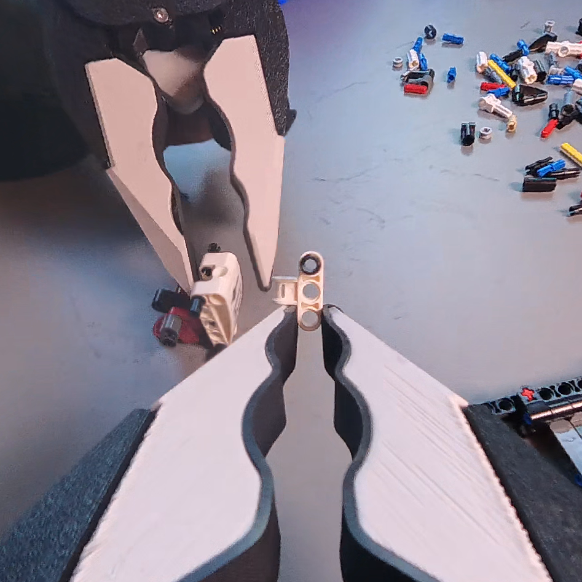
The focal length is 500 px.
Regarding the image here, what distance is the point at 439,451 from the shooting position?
0.267 ft

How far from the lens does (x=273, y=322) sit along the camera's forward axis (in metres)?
0.124

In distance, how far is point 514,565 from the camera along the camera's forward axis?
6.1 cm

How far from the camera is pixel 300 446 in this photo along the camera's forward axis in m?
0.193

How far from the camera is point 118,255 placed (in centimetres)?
29.0

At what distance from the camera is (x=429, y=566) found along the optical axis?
61 millimetres

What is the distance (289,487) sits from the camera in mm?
182
